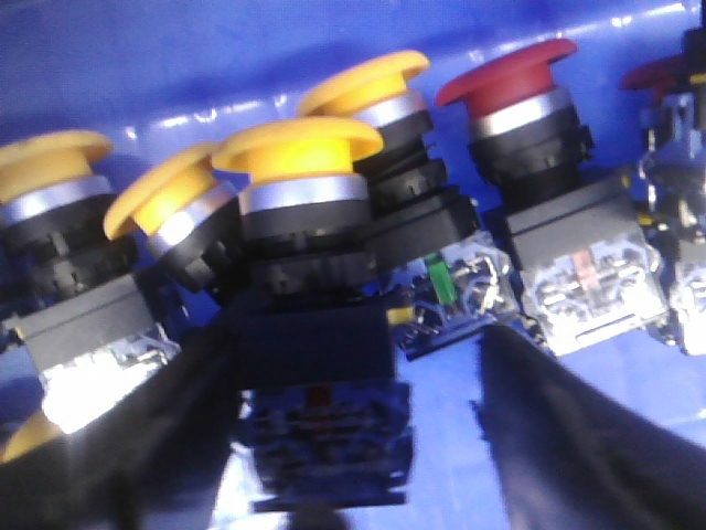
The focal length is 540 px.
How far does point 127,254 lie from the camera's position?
0.144 metres

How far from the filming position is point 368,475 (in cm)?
11.3

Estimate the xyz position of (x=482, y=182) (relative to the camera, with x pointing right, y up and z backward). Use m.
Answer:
(0.040, 0.018, -0.169)

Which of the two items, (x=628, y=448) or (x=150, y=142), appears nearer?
(x=628, y=448)

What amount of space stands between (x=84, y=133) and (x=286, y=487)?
0.098 meters

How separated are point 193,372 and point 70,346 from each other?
5.8 cm

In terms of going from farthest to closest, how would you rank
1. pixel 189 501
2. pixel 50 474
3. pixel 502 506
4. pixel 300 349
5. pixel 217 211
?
pixel 502 506 → pixel 217 211 → pixel 300 349 → pixel 189 501 → pixel 50 474

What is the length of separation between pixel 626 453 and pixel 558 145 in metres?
0.089

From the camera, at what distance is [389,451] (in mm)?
113

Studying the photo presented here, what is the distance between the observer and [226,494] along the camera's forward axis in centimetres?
16.6

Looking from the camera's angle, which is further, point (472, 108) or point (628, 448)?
point (472, 108)

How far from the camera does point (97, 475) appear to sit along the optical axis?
66 mm

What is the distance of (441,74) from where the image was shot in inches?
6.72

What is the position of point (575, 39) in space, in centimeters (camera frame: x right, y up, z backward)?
(6.9, 6.2, -16.9)

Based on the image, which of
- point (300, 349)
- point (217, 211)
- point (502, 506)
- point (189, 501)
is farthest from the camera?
point (502, 506)

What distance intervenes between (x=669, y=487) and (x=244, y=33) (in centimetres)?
15.6

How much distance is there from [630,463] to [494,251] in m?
0.079

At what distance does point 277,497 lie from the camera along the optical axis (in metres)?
0.113

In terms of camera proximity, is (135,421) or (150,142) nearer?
(135,421)

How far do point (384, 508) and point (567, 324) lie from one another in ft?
0.265

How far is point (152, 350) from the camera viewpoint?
0.137m

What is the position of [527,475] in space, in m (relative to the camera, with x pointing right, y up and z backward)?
(0.029, -0.039, -0.091)

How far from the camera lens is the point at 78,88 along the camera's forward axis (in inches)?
6.67
